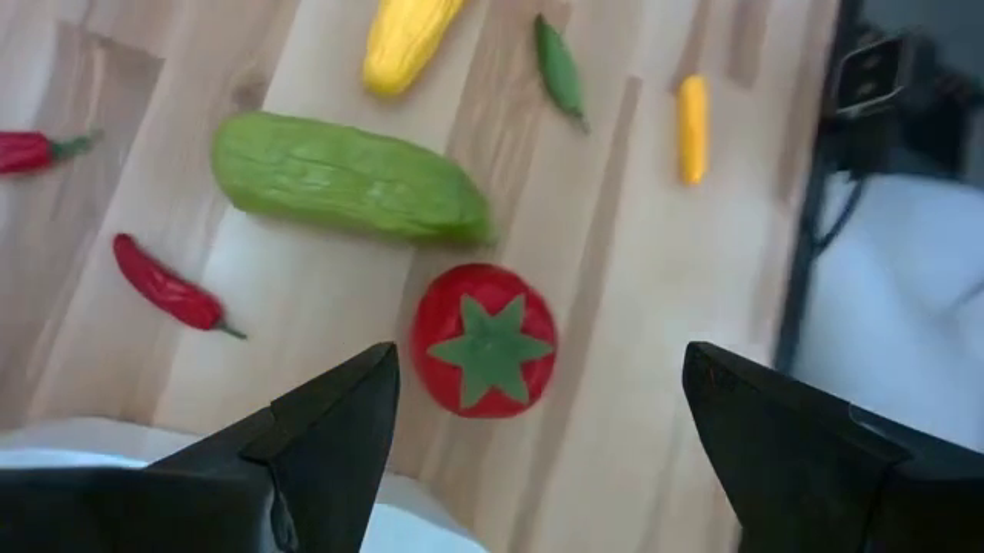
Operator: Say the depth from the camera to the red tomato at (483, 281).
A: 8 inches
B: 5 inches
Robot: A: 8 inches
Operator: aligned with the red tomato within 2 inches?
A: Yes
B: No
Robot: A: Yes
